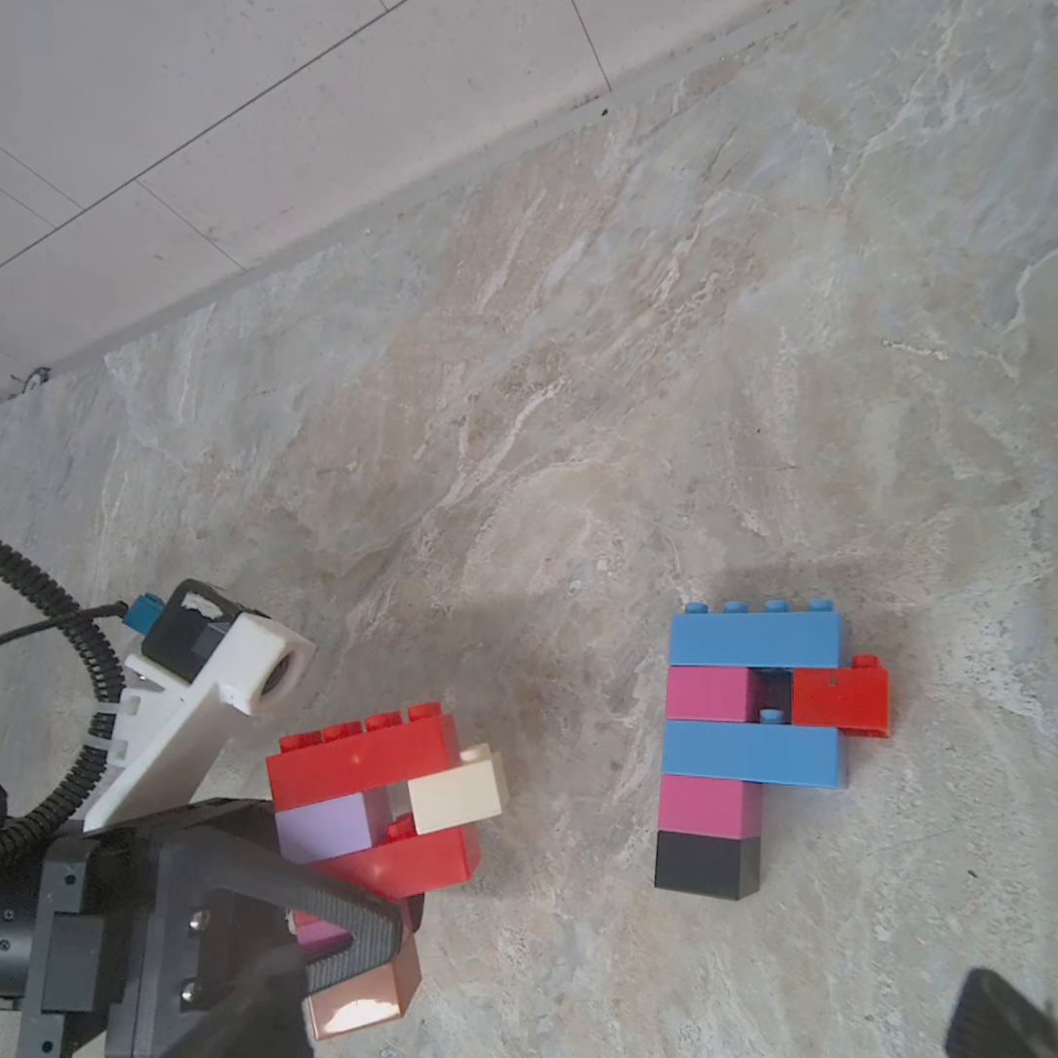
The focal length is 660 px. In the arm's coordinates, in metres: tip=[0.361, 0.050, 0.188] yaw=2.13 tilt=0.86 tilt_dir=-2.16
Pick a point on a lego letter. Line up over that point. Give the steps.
Lego letter: pixel (750, 749)
Where the gripper would land: (826, 903)
Offset right in the image ≈ -0.018 m
Offset up in the image ≈ 0.049 m
Image right, in the arm's axes = (cos(yaw), sin(yaw)) = (cos(2.13), sin(2.13)) = (-0.531, 0.848)
Image up, in the arm's axes = (-sin(yaw), cos(yaw)) = (-0.848, -0.531)
Move = offset right * image right + offset up * image up = -0.018 * (-0.531, 0.848) + 0.049 * (-0.848, -0.531) = (-0.032, -0.041) m
Target = tip + move = (0.361, 0.050) + (-0.032, -0.041) = (0.329, 0.009) m
Length of the move = sqrt((-0.032)^2 + (-0.041)^2) = 0.052 m
Already lined up (within 0.02 m)? 0.052 >= 0.02, so no
